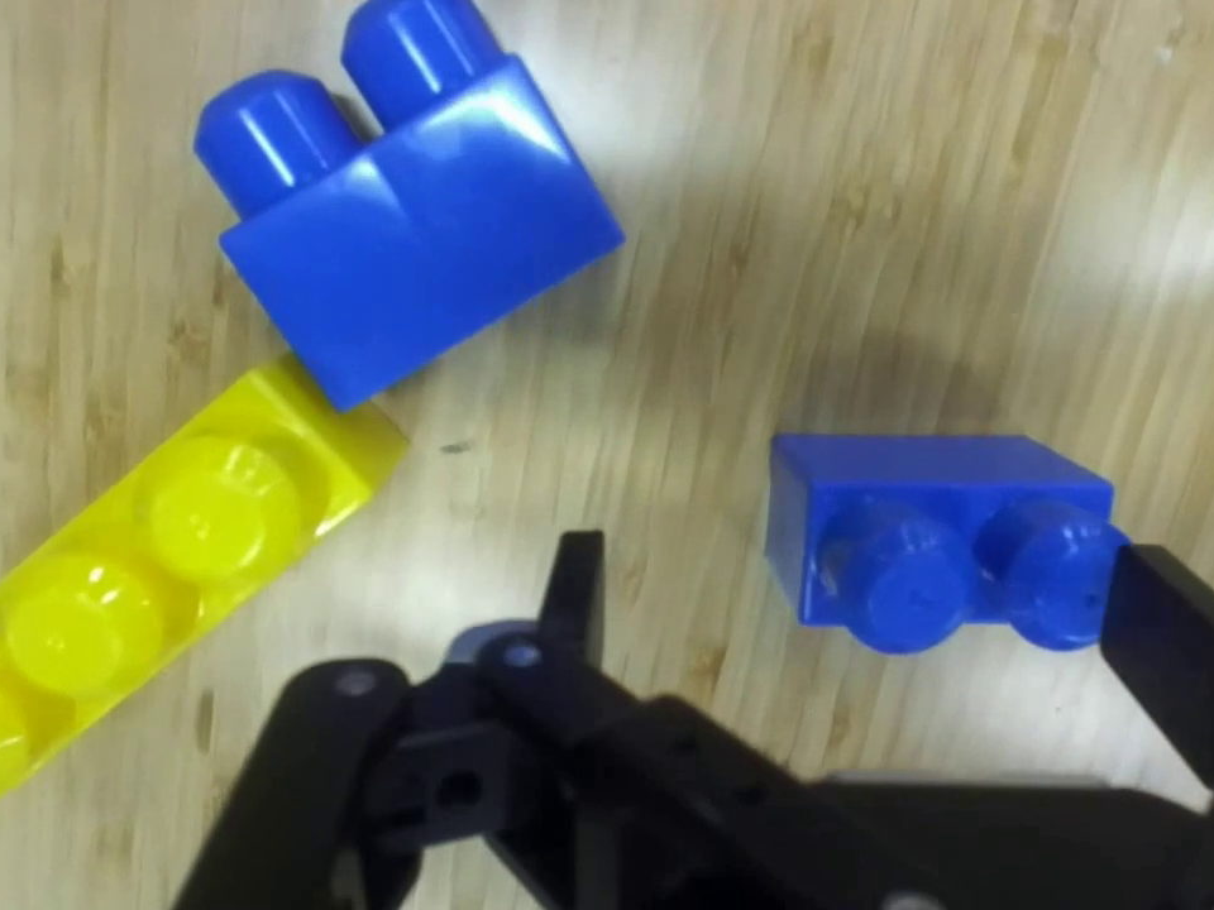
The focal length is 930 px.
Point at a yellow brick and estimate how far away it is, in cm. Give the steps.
Pixel: (128, 595)
Endpoints: (69, 522), (180, 653)
Apparent size = √((180 - 69)² + (653 - 522)²) = 172 px
Physical size ≈ 3.0 cm
Depth = focal length × physical size / apparent size = 930 × 3.0 / 172 = 16.2 cm
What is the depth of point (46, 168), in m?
0.185
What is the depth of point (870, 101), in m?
0.197
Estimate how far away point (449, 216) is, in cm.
16.5
